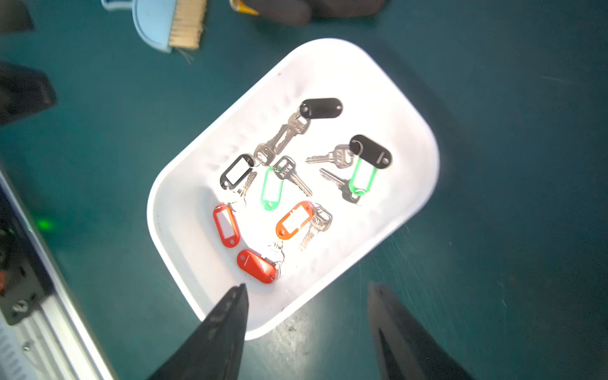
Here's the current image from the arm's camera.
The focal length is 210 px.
**Question:** In this gripper-camera shot, is the black tag at x=372, y=152 positioned within 25 centimetres of the fingertips, measured point to point?
A) Yes B) No
**Answer:** A

**Question:** In a straight line, is the green tag at x=273, y=184 within 10 centimetres of where the gripper's fingertips are?
A) Yes B) No
**Answer:** B

**Question:** so is the silver key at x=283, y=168 more than 40 centimetres from the fingertips in a straight line or what?
A) No B) Yes
**Answer:** A

